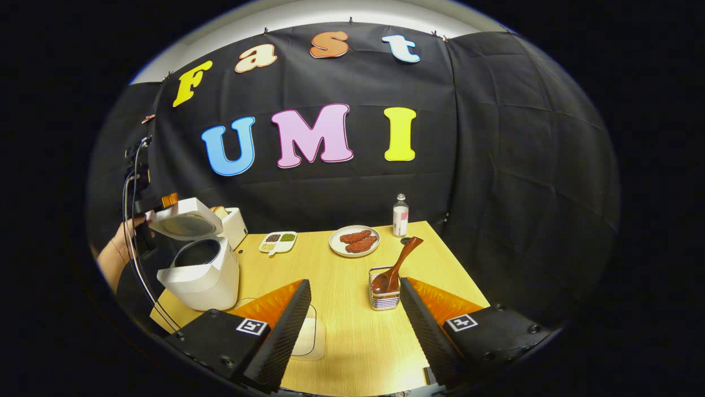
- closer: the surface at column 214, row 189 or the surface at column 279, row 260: the surface at column 279, row 260
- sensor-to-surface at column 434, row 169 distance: 36 inches
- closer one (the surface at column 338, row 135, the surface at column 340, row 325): the surface at column 340, row 325
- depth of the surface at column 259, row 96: 25 inches
